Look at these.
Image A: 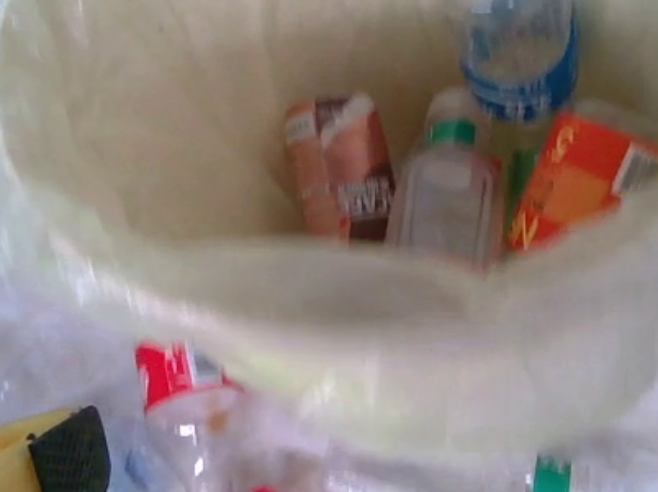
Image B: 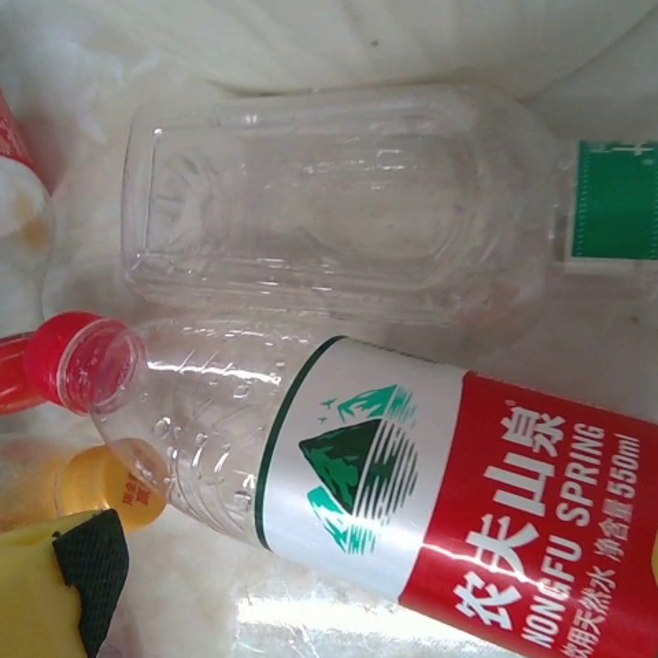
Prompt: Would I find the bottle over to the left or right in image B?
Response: right

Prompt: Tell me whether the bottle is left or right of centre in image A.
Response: right

